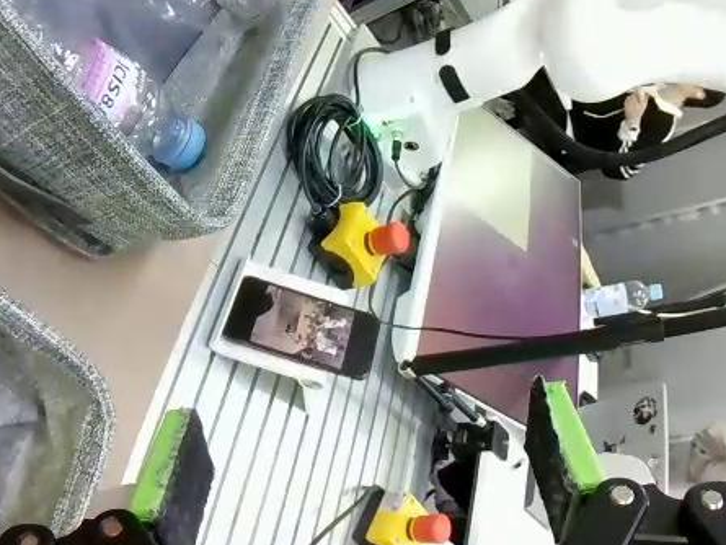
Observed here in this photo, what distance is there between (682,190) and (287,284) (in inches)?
115.40

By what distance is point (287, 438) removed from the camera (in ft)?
2.034

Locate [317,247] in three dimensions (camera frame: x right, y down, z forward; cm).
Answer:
(-5.5, -3.1, 71.6)

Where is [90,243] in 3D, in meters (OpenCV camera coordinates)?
(-0.153, -0.015, 0.309)

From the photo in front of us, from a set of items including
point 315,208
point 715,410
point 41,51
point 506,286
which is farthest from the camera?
point 715,410

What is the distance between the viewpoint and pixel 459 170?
97.6cm

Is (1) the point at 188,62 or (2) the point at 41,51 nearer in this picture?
(2) the point at 41,51

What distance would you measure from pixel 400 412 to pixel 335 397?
0.145m

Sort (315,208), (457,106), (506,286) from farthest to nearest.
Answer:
(506,286) → (457,106) → (315,208)

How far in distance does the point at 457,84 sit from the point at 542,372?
0.460 meters

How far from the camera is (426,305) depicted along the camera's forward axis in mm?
816

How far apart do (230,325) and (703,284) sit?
9.101 ft

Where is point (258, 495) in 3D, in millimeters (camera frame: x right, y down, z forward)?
(-105, 227, 568)

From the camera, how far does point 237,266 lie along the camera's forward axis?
0.607 metres

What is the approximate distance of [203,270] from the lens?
0.387 metres

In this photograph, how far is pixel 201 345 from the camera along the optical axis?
55.0 cm

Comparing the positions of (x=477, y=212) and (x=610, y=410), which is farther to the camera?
(x=610, y=410)

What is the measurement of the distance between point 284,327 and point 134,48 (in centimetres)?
30.9

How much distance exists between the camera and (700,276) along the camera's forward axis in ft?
8.720

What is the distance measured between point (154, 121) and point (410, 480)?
2.039 feet

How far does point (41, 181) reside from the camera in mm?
247

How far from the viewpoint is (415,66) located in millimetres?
785

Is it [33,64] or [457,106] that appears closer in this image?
[33,64]
